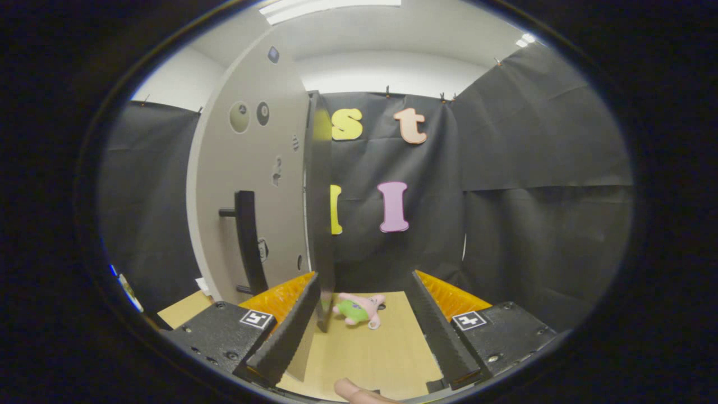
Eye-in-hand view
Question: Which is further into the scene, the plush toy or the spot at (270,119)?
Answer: The plush toy.

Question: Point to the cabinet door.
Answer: (252,186)

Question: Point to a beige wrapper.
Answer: There isn't a beige wrapper in this view.

